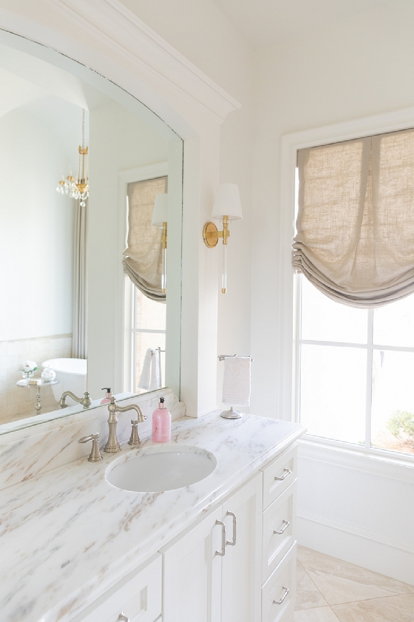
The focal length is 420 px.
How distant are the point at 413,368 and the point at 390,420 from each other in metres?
0.32

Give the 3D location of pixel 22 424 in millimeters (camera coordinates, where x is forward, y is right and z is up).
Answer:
(1278, -567, -350)

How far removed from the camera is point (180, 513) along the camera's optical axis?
106 cm

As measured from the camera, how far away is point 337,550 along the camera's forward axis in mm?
2346

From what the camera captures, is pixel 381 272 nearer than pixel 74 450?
No

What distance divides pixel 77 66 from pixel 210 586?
67.2 inches

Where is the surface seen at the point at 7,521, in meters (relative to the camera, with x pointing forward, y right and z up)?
(1.00, -0.48, -0.51)

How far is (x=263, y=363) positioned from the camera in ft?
8.57

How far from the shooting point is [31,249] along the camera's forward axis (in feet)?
4.25

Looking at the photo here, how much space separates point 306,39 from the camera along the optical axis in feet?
7.95

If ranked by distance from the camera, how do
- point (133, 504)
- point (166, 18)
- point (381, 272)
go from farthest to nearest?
point (381, 272) → point (166, 18) → point (133, 504)

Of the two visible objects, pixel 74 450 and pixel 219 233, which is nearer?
pixel 74 450

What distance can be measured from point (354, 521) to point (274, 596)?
880 millimetres

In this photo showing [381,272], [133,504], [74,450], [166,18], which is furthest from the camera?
[381,272]

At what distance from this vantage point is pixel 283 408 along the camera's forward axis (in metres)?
2.55

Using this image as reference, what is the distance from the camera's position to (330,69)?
2.36 metres

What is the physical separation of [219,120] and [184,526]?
5.98 ft

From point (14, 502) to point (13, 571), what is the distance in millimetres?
304

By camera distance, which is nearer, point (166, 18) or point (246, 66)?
point (166, 18)

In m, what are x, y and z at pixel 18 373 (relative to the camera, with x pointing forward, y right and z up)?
(1.28, -0.58, -0.19)

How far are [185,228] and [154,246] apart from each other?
21 cm

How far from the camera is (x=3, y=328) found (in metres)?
1.23

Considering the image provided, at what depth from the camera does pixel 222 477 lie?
128 cm
